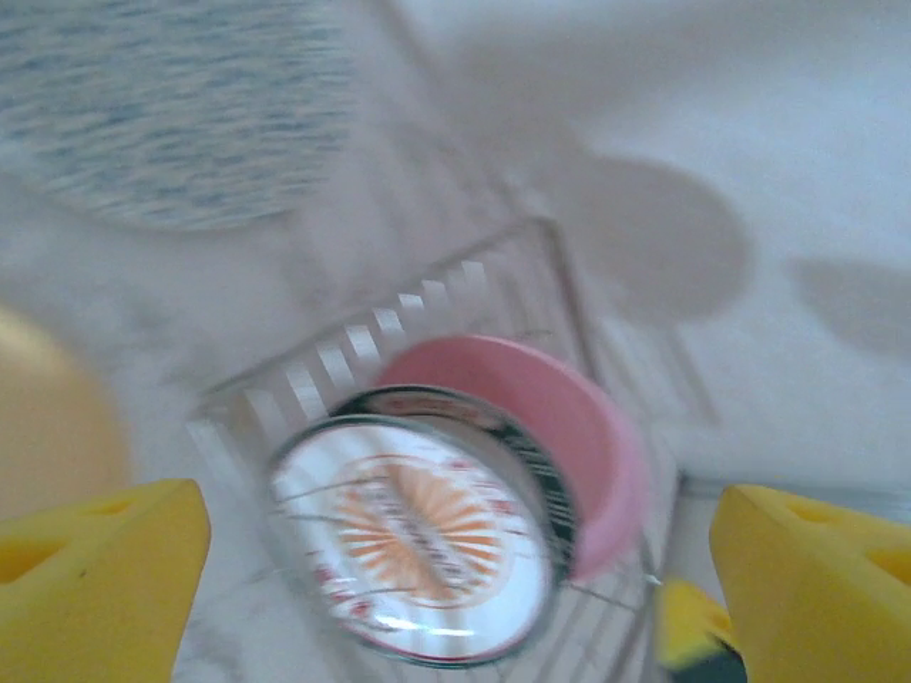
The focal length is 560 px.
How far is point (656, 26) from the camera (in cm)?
40.4
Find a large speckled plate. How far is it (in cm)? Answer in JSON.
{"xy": [172, 114], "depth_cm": 32.2}
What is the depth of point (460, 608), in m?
0.342
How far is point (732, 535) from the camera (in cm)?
8.8
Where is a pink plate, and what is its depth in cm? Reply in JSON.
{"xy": [590, 437], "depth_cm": 33.6}
